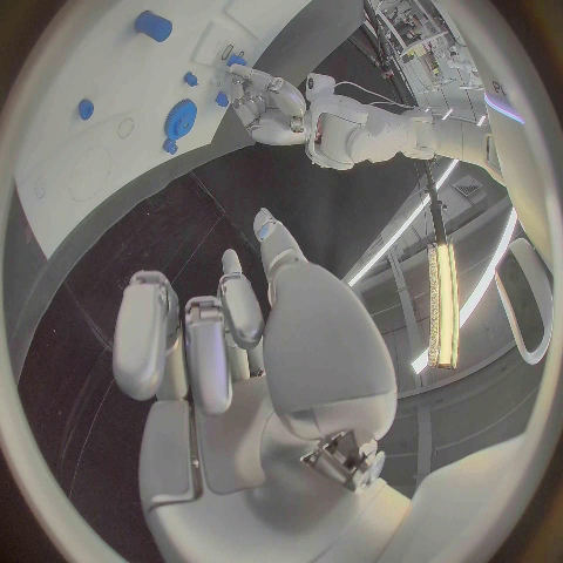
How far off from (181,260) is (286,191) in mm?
721

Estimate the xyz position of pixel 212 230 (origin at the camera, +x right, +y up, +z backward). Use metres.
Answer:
(-0.373, 0.237, -0.873)

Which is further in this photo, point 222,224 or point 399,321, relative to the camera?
point 399,321

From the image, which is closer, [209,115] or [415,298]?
[209,115]

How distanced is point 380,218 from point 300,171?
0.779 m

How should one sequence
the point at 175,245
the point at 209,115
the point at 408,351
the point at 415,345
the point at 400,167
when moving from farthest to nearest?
the point at 408,351, the point at 415,345, the point at 400,167, the point at 175,245, the point at 209,115

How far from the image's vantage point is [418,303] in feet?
6.683

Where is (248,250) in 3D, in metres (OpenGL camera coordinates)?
(-0.198, 0.171, -1.096)

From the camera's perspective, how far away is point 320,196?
1.017m

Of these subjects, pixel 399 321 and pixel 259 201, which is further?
pixel 399 321

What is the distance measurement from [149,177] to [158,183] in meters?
0.047

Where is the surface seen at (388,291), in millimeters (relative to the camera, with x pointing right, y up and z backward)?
(2071, -158, -2492)

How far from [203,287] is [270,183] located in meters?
0.646

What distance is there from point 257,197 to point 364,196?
80.0cm

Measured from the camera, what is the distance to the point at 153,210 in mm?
602

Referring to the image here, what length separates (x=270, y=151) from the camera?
0.822 m

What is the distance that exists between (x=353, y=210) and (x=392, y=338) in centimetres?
226.7

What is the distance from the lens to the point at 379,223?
117.0 cm

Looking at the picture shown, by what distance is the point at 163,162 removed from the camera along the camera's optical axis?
9.04 inches

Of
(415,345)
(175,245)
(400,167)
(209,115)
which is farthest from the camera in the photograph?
(415,345)

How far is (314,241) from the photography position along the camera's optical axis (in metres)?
1.199

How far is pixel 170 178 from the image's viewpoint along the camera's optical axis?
0.970ft

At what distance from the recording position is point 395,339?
2.232m
